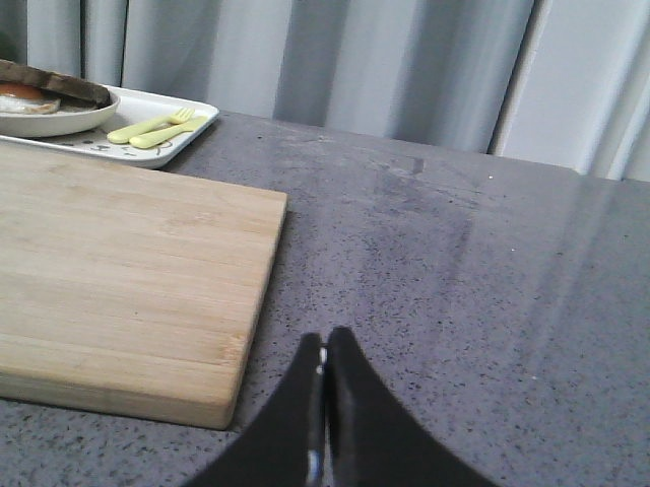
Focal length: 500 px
Prompt: The spot at (x=597, y=348) nearer to the lens than the wooden cutting board at (x=123, y=275)?
Response: nope

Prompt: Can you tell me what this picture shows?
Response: It shows a light-coloured board on a speckled dark grey surface, with a white tray and a plate or bowl of something behind it.

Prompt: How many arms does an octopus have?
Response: An octopus has eight arms.

Prompt: What is the direct line distance between the tray at (x=184, y=113) and the spot at (x=597, y=348)?
Response: roughly 50.1 cm

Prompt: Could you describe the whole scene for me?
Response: A pale rectangular board with rounded corners lies on a speckled grey surface, partly out of view on the left. Behind it is a white tray holding yellow-green utensils, next to a white dish with something brown and orange on it. A pale, ribbed backdrop runs along the back, and a dark gripper pokes in at the bottom.

Prompt: Which of these is closer to the viewer: the tray at (x=184, y=113) or the spot at (x=372, y=336)?
Response: the spot at (x=372, y=336)

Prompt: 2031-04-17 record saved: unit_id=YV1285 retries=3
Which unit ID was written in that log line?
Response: The unit ID was YV1285.

Prompt: Camera-to-grey counter at (x=457, y=264) range?
Response: roughly 38.2 cm

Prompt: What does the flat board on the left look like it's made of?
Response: It looks like it's made of wood.

